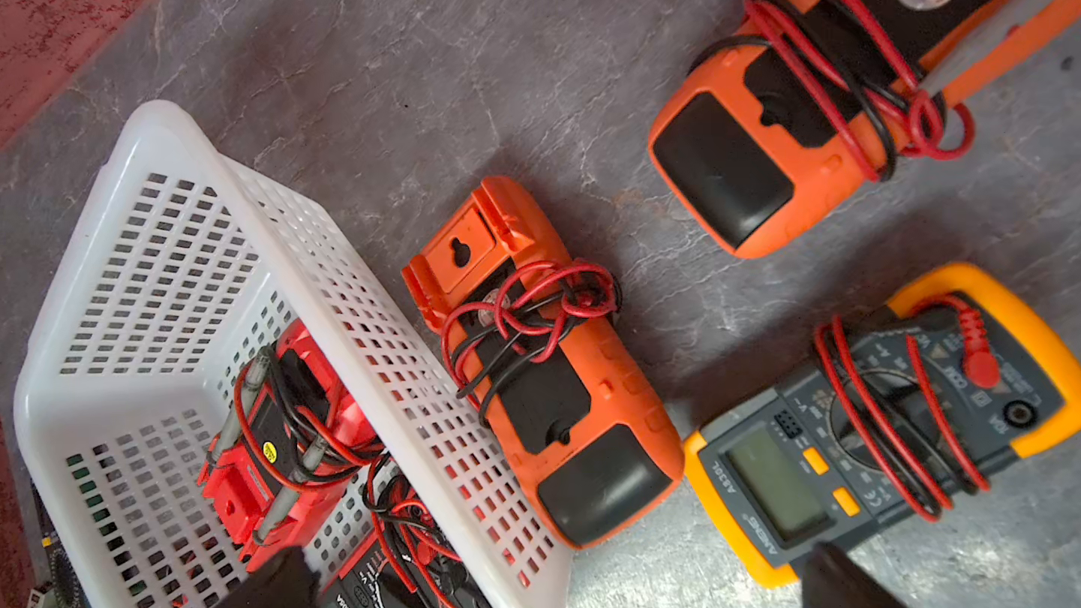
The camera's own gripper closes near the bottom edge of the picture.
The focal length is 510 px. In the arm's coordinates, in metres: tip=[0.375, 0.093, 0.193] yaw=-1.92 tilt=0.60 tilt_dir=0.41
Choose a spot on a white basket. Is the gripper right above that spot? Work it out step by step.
White basket: pixel (200, 253)
Spot straight below the gripper: (703, 381)
Gap right in the picture ≈ -0.317 m
Gap up in the picture ≈ 0.060 m
Picture right, in the arm's axes = (cos(yaw), sin(yaw)) = (cos(-1.92), sin(-1.92)) = (-0.342, -0.940)
Picture up, in the arm's axes = (-sin(yaw), cos(yaw)) = (0.940, -0.342)
Move = gap right × picture right + gap up × picture up = -0.317 × (-0.342, -0.940) + 0.060 × (0.940, -0.342) = (0.165, 0.277) m
Target = tip + move = (0.375, 0.093) + (0.165, 0.277) = (0.540, 0.370) m
Distance to move = √(0.165² + 0.277²) = 0.322 m
Lined up (within 0.02 m)? 0.322 ≥ 0.02, so no
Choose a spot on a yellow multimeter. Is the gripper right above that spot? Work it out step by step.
Yellow multimeter: pixel (941, 390)
Spot straight below the gripper: (703, 381)
Gap right in the picture ≈ 0.090 m
Gap up in the picture ≈ 0.014 m
Picture right, in the arm's axes = (cos(yaw), sin(yaw)) = (cos(-1.92), sin(-1.92)) = (-0.342, -0.940)
Picture up, in the arm's axes = (-sin(yaw), cos(yaw)) = (0.940, -0.342)
Move = gap right × picture right + gap up × picture up = 0.090 × (-0.342, -0.940) + 0.014 × (0.940, -0.342) = (-0.018, -0.089) m
Target = tip + move = (0.375, 0.093) + (-0.018, -0.089) = (0.357, 0.004) m
Distance to move = √((-0.018)² + (-0.089)²) = 0.091 m
Lined up (within 0.02 m)? 0.091 ≥ 0.02, so no
